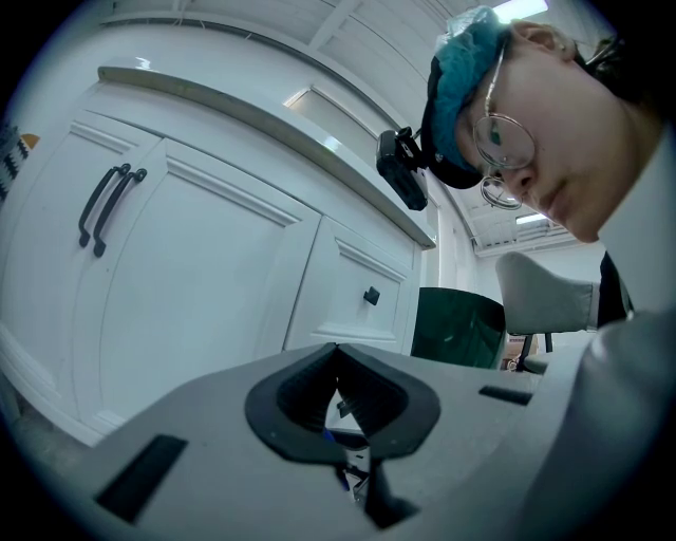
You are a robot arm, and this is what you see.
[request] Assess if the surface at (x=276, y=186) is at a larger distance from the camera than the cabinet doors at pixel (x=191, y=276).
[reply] Yes
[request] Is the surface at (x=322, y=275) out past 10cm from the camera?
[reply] Yes
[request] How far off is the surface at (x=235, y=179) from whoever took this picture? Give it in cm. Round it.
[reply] 19cm.
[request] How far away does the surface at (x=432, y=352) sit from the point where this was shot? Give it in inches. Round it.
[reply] 25in or so.
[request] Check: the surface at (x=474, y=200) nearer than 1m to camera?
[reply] No
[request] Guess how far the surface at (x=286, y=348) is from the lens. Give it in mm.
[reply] Somewhere near 211mm.
